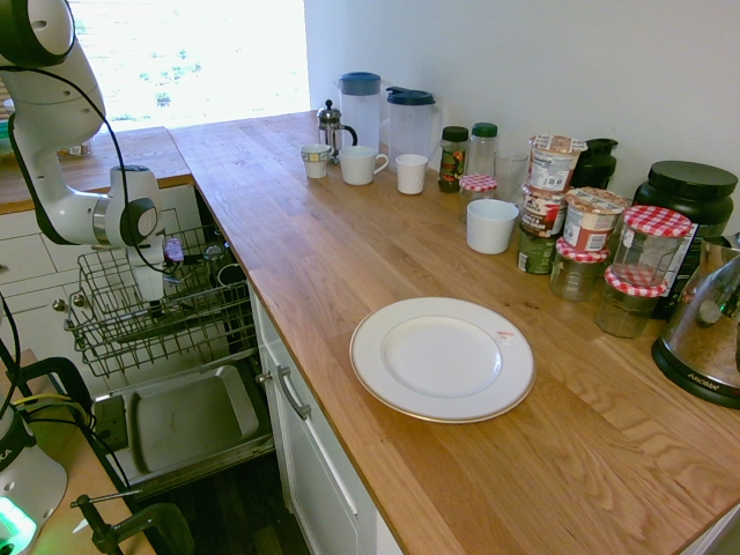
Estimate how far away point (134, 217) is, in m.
0.796
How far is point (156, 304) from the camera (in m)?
1.010
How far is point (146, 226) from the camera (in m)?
0.828
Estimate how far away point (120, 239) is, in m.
0.797
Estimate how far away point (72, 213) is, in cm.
77.5
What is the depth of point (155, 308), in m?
1.015
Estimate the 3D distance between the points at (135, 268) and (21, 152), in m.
0.276
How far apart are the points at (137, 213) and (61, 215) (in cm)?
12.0
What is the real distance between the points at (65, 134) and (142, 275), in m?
0.318
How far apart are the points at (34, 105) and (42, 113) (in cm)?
1.2
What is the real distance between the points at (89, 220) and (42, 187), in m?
0.082
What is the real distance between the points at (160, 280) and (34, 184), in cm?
26.6
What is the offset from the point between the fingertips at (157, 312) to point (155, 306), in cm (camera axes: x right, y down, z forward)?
0.6, -1.5, -2.3
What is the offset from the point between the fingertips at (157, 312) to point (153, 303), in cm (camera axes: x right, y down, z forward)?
0.5, -2.3, -3.2
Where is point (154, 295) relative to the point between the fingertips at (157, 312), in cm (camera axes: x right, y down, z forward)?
5.5, -4.6, -12.9
